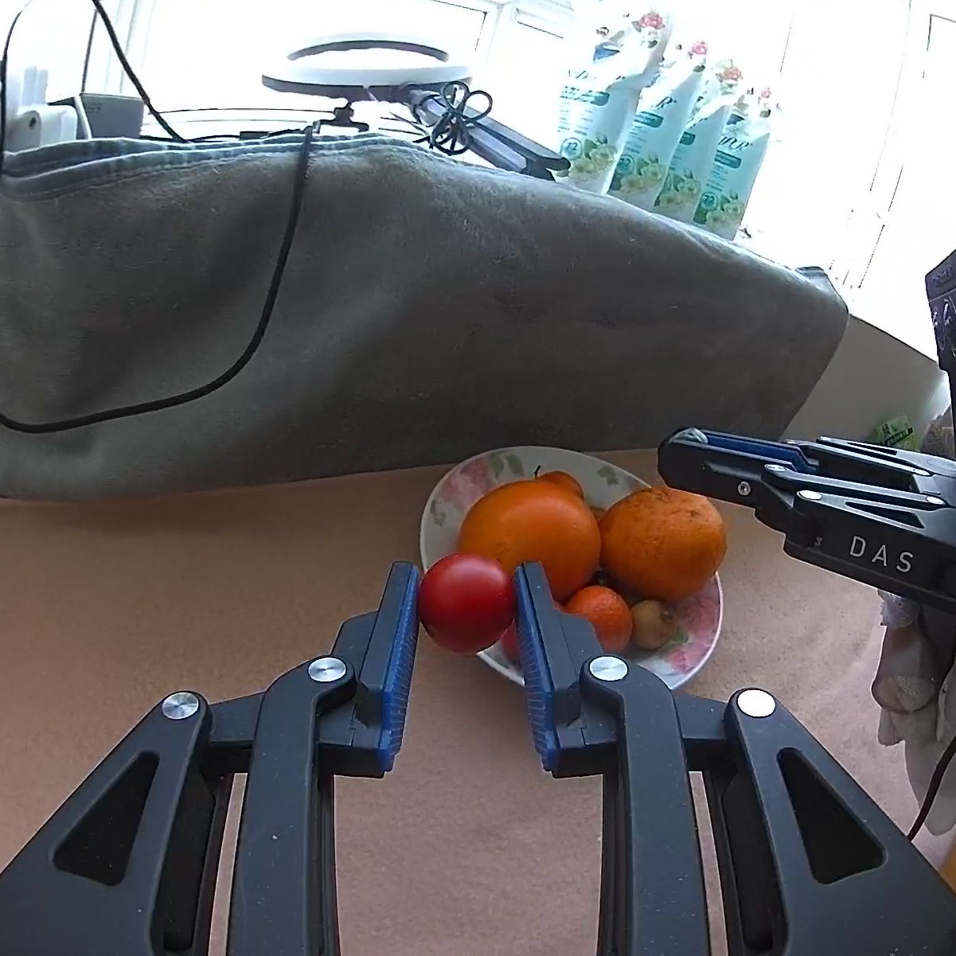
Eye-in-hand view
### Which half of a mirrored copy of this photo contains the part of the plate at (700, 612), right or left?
left

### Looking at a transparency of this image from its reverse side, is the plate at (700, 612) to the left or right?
left

